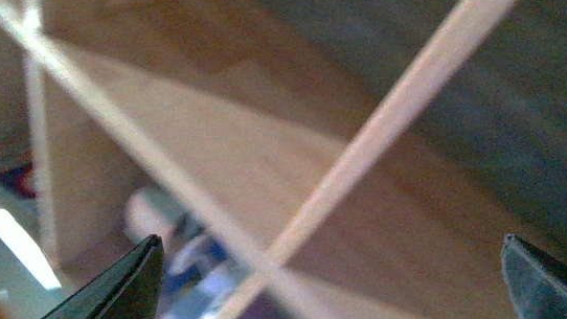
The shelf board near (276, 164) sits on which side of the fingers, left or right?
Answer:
left
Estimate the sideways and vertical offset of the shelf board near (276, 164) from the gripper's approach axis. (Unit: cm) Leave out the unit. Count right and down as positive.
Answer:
-2.9, 15.0
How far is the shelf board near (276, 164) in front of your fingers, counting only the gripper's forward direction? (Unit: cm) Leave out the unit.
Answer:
29.0
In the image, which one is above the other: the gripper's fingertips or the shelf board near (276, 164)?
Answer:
the shelf board near (276, 164)
